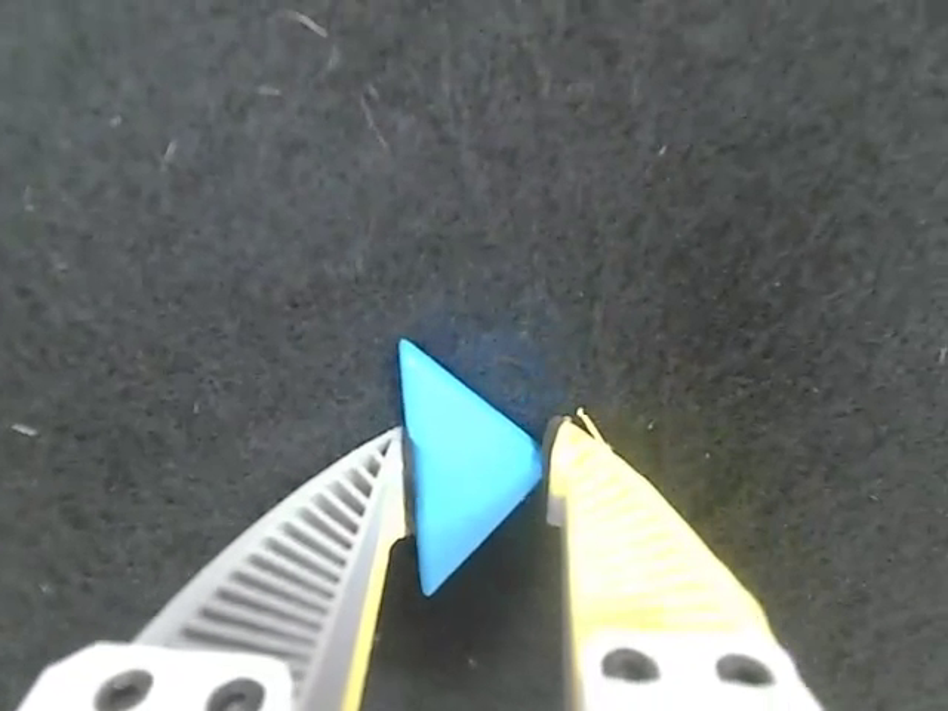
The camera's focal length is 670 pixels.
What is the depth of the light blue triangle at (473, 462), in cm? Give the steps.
Actual size ~ 2.3 cm
Opposite edges: (406, 468), (541, 456)
Size in pixels = sqrt((541 - 406)**2 + (468 - 456)**2) = 136 px
Depth = focal length * actual size / size in pixels = 670 * 2.3 / 136 = 11.3 cm
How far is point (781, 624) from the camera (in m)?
0.137
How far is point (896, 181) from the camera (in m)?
0.108
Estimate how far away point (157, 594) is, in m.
0.118
